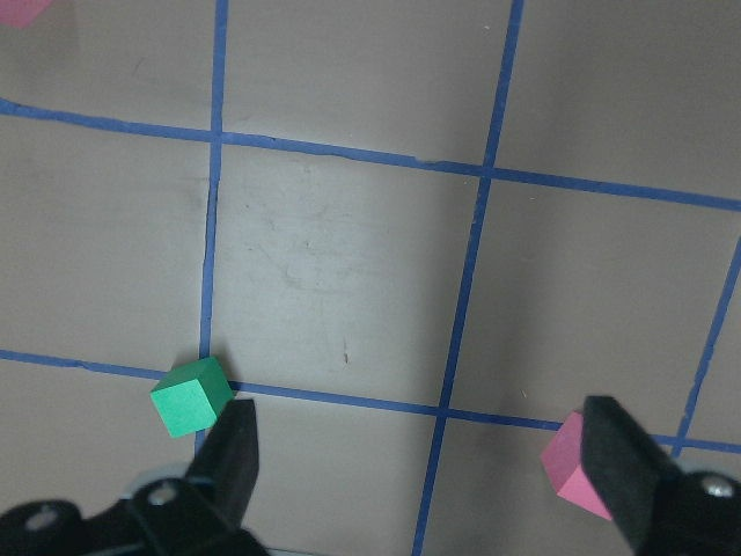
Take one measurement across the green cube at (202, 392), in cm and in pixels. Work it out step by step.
Physical size ≈ 6.6 cm
Edges: (159, 412), (227, 381)
Size in the image = √((227 − 159)² + (412 − 381)²) = 75 px
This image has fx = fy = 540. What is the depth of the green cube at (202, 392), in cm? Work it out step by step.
Depth = focal length × physical size ÷ size in the image = 540 × 6.6 ÷ 75 = 47.5 cm
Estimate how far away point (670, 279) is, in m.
0.497
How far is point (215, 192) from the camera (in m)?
0.487
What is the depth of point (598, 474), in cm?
13.4
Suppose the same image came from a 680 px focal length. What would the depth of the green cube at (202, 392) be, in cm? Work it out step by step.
Depth = focal length × physical size ÷ size in the image = 680 × 6.6 ÷ 75 = 59.8 cm
